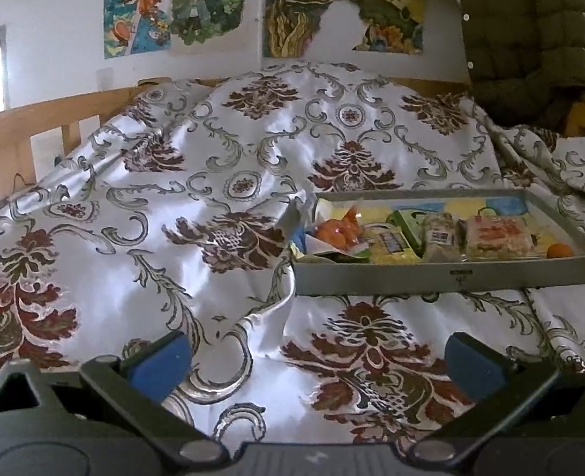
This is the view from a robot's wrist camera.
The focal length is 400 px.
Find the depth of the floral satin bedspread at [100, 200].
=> about 17.6 inches
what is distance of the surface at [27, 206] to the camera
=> about 15.3 inches
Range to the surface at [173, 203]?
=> about 20.6 inches
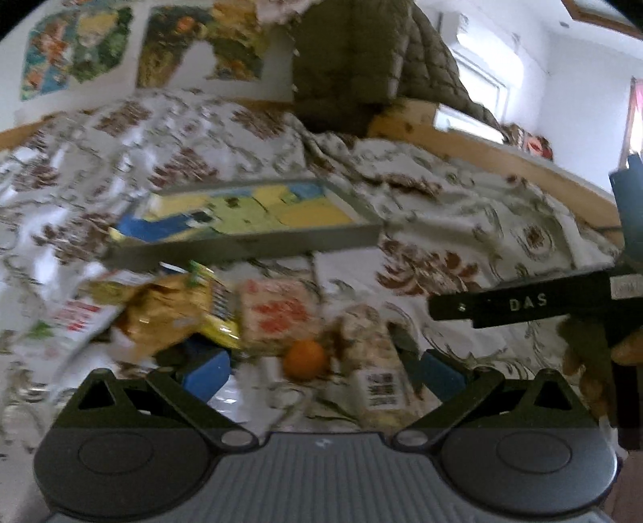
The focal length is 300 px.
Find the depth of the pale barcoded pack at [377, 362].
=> about 8.4 inches
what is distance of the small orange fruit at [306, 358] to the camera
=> about 9.2 inches
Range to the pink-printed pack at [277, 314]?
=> about 10.8 inches
